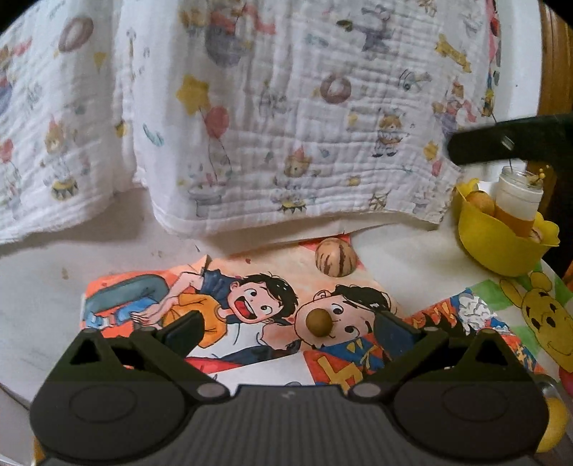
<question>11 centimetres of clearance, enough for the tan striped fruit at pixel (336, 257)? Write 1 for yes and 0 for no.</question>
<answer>1</answer>
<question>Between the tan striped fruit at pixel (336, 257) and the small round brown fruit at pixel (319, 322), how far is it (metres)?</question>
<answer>roughly 0.09 metres</answer>
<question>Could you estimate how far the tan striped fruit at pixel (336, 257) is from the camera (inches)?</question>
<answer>roughly 12 inches</answer>
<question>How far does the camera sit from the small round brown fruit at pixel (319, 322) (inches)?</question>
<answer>roughly 10 inches</answer>
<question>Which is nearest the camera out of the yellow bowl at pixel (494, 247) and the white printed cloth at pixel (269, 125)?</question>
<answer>the white printed cloth</answer>
